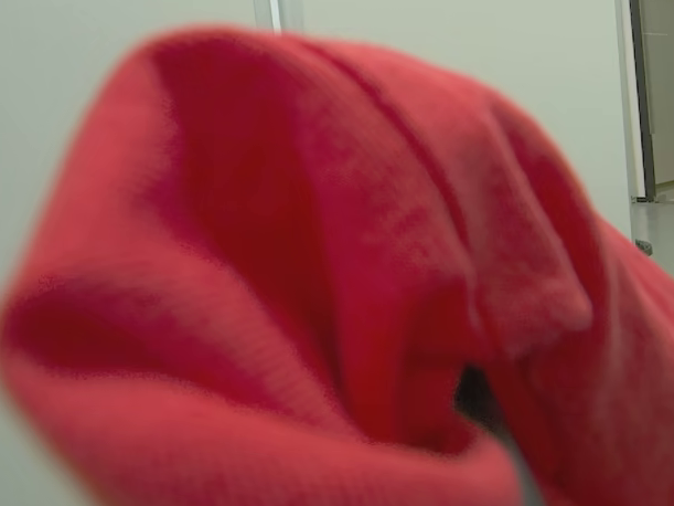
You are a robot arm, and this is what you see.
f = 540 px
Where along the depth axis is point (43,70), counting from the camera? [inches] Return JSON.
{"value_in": 26.7}
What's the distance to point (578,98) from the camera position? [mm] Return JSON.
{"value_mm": 1295}
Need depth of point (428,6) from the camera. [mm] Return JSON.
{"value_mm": 1022}
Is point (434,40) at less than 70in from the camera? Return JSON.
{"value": true}
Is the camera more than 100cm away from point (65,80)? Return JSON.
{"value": false}
